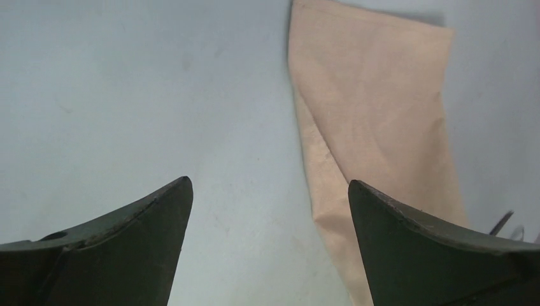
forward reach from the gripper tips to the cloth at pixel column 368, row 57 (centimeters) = 20.2
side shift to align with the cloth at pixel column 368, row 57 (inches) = right: 4.5
